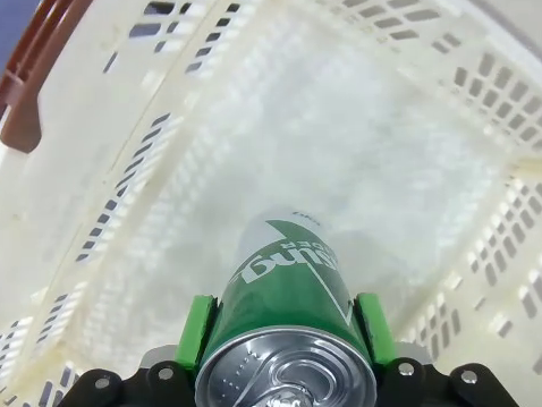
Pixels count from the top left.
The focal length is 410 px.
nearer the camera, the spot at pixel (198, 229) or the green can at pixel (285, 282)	The green can at pixel (285, 282).
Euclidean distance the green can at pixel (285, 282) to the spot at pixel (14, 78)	11 centimetres.
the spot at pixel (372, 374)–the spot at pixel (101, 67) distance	14 centimetres.
